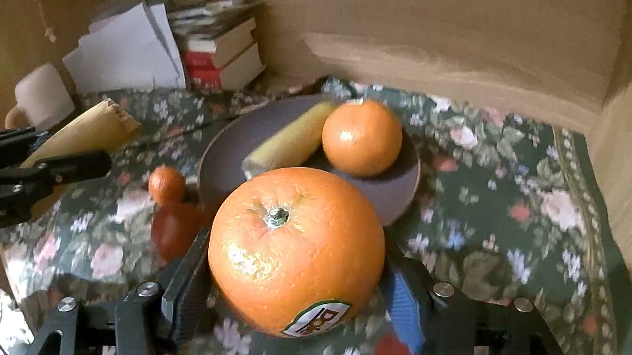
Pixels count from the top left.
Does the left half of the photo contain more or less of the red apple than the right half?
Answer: more
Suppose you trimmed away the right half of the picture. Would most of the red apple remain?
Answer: yes
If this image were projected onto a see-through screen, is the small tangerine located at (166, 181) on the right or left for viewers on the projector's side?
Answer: left
